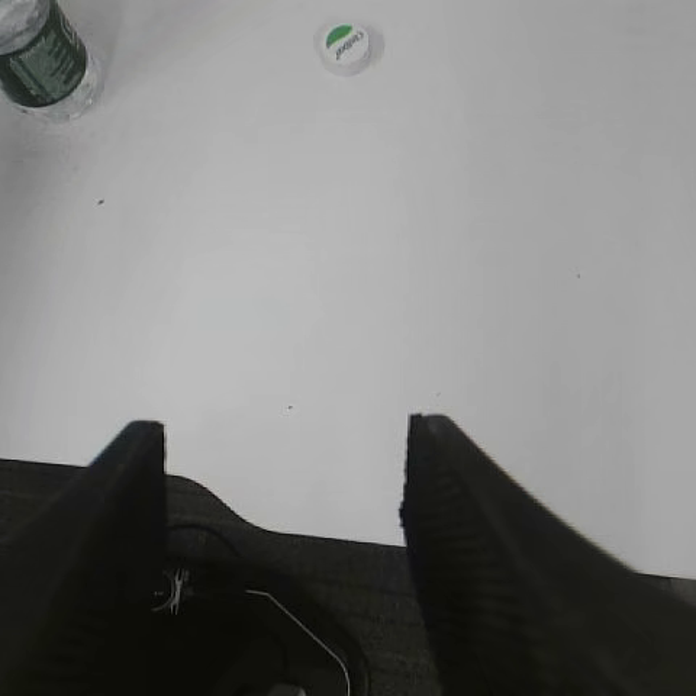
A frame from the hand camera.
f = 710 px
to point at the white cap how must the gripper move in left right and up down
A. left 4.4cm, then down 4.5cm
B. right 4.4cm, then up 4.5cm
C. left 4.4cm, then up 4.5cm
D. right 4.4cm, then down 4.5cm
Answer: B
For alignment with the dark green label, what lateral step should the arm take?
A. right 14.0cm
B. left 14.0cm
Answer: B
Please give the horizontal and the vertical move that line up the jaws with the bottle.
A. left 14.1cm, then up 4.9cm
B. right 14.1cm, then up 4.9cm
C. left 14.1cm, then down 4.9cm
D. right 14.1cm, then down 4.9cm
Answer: A
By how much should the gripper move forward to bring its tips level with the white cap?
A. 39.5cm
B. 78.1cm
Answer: A
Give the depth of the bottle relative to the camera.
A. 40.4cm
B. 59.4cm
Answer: A
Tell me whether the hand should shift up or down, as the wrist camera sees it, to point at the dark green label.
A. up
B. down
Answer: A
